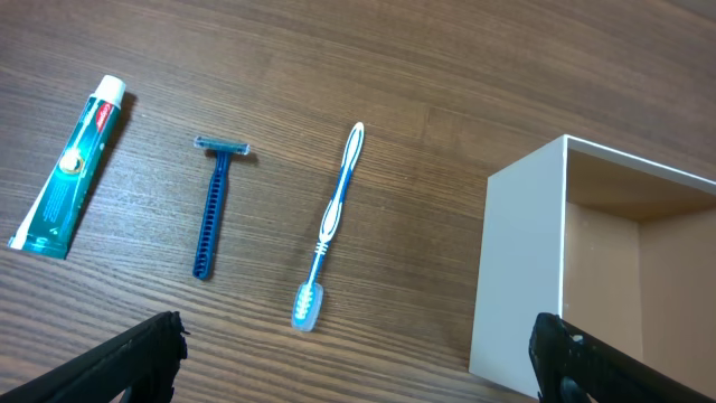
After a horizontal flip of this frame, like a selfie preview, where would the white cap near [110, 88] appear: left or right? Right
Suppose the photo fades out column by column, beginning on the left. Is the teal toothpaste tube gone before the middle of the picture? Yes
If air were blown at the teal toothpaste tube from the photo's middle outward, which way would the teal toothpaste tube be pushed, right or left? Left
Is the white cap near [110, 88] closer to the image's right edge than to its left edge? No
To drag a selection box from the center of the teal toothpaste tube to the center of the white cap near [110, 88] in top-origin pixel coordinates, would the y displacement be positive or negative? Negative
